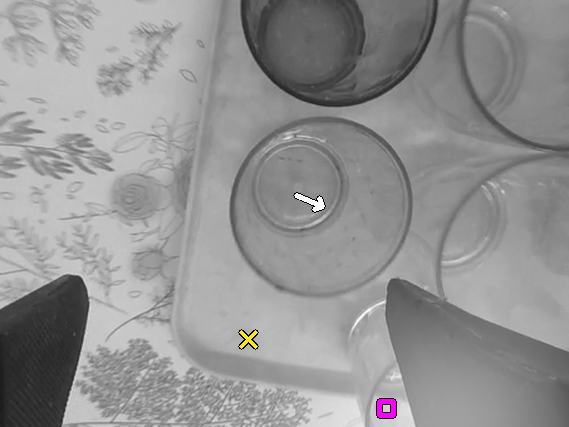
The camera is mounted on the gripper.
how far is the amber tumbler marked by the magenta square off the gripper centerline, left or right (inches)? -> Lining my fingers up with the amber tumbler marked by the magenta square takes a sideways move of 2.7 in right.
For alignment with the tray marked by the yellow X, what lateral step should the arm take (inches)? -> The lateral shift required before the jaws line up with the tray marked by the yellow X is 0.3 in right.
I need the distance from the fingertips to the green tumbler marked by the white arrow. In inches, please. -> The green tumbler marked by the white arrow lies roughly 5.5 in from the fingertips.
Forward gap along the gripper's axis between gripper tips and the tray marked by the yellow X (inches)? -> The tray marked by the yellow X lies ahead of the gripper tips, along the gripper axis, by 2.2 in.
